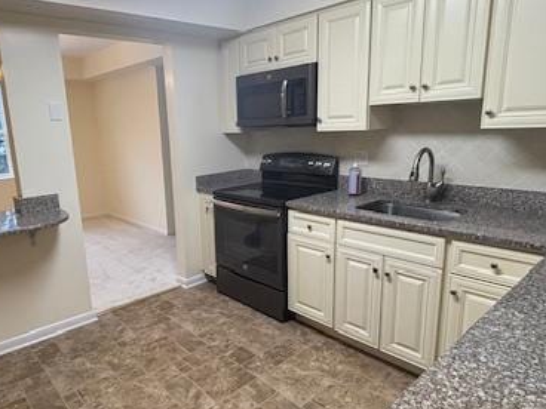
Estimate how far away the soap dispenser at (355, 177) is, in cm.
273.2
